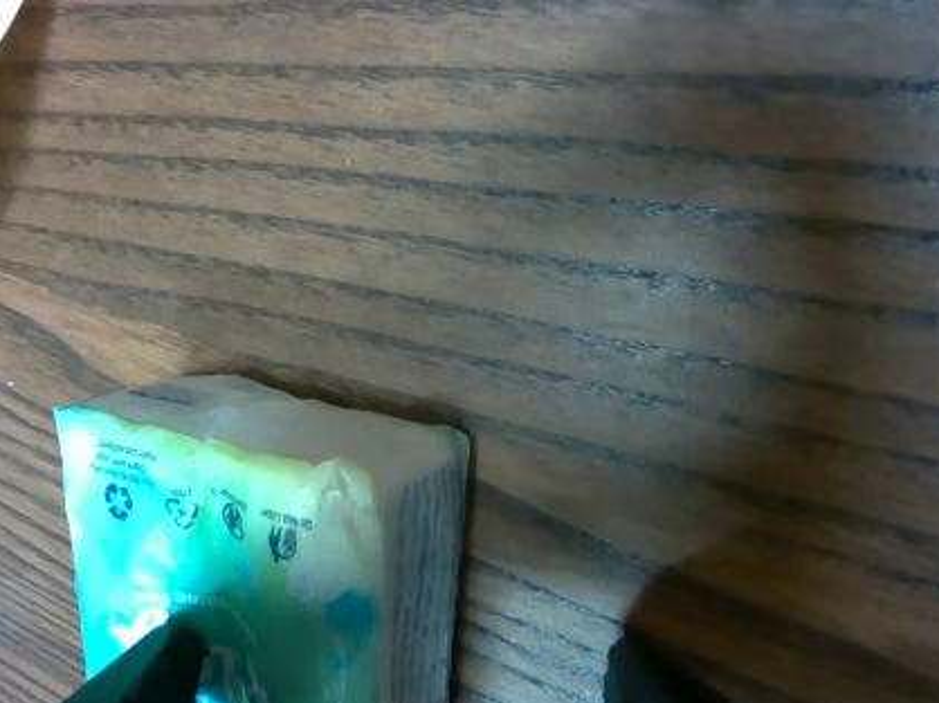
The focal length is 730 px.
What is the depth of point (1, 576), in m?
0.151
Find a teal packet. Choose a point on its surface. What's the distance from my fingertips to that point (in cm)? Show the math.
Where the fingertips would meet: at (421, 668), depth ≈ 9.5 cm
Teal packet: at (266, 504), depth ≈ 8.2 cm
Ahead = object depth − fingertip depth = 8.2 − 9.5 = -1.3 cm
Right of the fingertips ≈ -1.8 cm
Down from the fingertips ≈ -2.3 cm
Total distance = √(ahead² + right² + down²) = √((-1.3)² + (-1.8)² + (-2.3)²) = 3.2 cm
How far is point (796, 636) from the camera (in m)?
0.087
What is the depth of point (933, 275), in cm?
7.3
